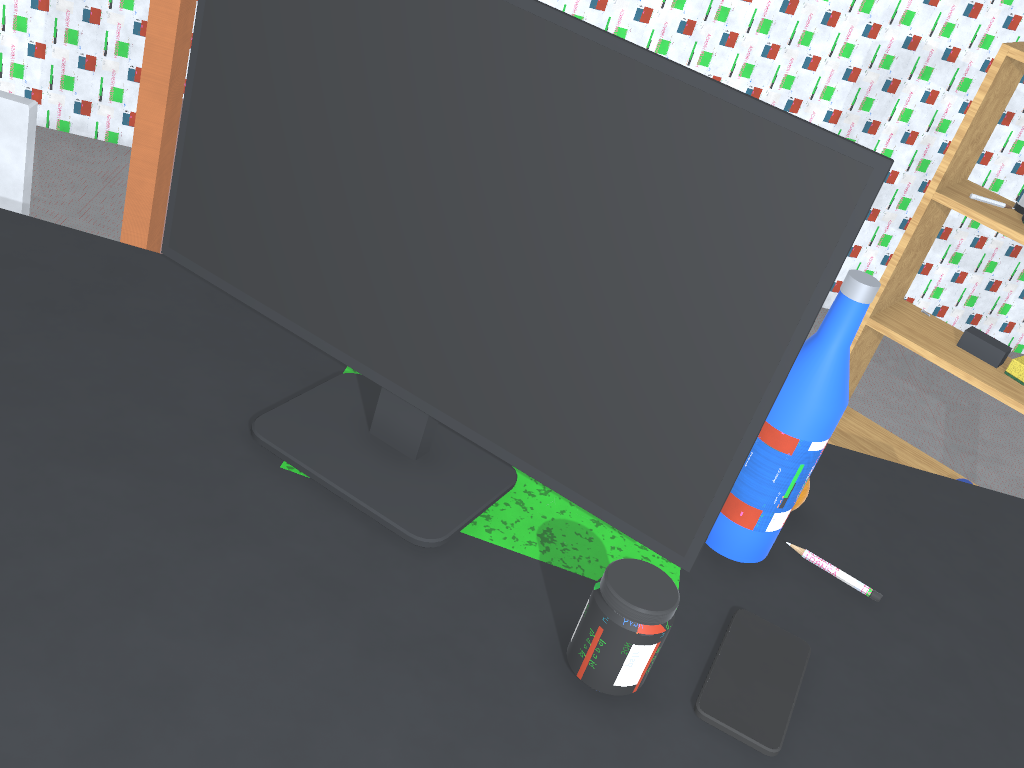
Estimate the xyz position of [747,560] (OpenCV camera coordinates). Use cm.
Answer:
(23.0, 17.2, 110.6)

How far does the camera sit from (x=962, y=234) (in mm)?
4164

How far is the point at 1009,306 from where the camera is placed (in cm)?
435.6

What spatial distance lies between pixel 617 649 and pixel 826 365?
32.6 centimetres

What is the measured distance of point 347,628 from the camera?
0.88m

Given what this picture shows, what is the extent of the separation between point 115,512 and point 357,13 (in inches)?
17.75

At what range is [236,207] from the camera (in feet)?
3.49

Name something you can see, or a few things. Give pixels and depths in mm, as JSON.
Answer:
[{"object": "pencil", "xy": [837, 573], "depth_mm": 1127}, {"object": "bottle", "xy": [794, 430], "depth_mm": 1027}]

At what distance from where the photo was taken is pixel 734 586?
3.513 feet

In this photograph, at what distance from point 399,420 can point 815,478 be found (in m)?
0.51

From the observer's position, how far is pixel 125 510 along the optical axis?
91.9 cm

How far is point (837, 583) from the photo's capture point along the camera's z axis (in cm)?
112.4

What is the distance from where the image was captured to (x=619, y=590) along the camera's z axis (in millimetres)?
865

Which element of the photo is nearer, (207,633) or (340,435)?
(207,633)

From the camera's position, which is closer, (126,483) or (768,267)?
(768,267)

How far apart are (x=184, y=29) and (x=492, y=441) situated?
1576 mm

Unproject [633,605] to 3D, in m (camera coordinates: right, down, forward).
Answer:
(0.092, 0.167, 0.855)

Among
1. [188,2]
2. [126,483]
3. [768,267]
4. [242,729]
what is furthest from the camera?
[188,2]
